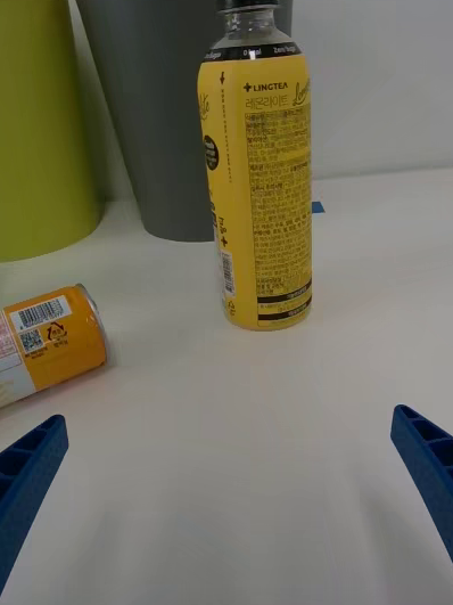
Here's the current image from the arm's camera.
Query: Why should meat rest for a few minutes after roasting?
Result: Resting helps the meat hold on to its juices, so less runs out when you cut it.
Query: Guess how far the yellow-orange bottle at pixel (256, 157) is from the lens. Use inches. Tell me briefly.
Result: 9.3 inches.
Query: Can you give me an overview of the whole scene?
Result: A white surface holds an upright yellow bottle with a dark cap and, to the left, an orange and white can lying on its side. Behind them are a lime-green container and a dark grey one, in front of a pale wall. Two blue gripper fingers show at the lower left and right edges.
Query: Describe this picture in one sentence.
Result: A yellow Lingtea bottle stands on a white surface near an orange can lying on its side, with a lime-green container and a dark grey container behind them.
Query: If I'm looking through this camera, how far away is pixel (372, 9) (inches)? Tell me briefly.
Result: Roughly 19.0 inches.
